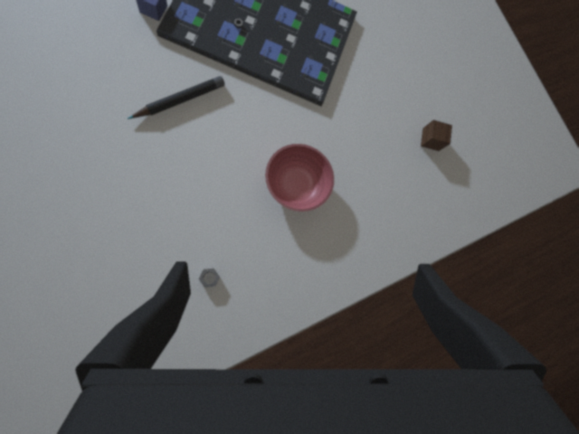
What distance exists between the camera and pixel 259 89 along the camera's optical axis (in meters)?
0.439

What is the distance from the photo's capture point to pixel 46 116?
0.387 metres

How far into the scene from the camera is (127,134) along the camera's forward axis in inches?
15.69

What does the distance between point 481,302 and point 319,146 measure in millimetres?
1125

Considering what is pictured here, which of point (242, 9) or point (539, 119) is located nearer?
point (242, 9)

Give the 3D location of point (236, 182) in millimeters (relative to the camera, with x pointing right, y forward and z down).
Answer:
(-61, 411, -40)

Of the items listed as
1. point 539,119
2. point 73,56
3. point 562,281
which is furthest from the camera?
point 562,281

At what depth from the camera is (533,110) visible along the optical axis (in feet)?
1.673

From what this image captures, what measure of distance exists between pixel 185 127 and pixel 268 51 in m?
0.142

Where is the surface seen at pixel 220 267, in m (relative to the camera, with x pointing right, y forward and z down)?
(-0.076, 0.389, 0.055)

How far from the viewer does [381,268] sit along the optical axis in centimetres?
42.2

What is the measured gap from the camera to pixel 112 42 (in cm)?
41.6

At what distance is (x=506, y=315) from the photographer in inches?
50.27

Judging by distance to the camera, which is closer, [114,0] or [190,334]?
[190,334]

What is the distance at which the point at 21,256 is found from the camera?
1.167 feet

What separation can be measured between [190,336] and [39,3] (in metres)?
0.417

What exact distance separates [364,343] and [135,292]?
3.131ft
